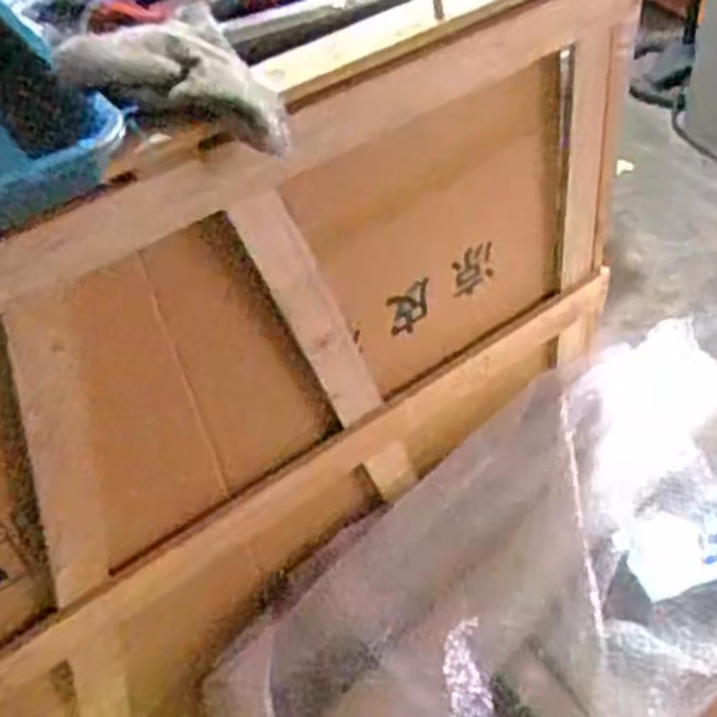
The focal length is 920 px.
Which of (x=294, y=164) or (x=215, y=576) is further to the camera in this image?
(x=215, y=576)

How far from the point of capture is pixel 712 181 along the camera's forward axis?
2.279 m

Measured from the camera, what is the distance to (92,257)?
2.612 feet

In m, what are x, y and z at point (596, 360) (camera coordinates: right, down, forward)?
(0.360, 0.003, 1.380)

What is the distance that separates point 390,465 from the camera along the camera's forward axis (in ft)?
4.030

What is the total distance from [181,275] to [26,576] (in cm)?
36.1

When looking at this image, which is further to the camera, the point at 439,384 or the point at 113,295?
the point at 439,384

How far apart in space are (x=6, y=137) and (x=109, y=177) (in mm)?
103

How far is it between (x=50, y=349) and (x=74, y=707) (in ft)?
1.730

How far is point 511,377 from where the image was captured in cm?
129.4

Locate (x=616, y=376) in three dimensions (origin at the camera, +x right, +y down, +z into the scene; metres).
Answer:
(0.394, 0.027, 1.394)

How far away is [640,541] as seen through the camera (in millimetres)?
1203

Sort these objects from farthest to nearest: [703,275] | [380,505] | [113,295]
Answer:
[703,275], [380,505], [113,295]

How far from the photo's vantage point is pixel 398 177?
99.9 cm

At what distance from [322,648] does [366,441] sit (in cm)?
25.6

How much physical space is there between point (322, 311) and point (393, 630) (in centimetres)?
42.7

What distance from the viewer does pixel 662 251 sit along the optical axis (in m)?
2.264

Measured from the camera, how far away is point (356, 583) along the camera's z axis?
46.82 inches

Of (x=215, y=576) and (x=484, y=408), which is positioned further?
(x=484, y=408)

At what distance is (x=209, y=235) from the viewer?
2.862 ft

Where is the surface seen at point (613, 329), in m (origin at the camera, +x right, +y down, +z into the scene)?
(0.574, -0.065, 2.053)

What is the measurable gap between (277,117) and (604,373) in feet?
2.510

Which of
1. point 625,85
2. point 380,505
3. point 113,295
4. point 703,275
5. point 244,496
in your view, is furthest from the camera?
point 625,85
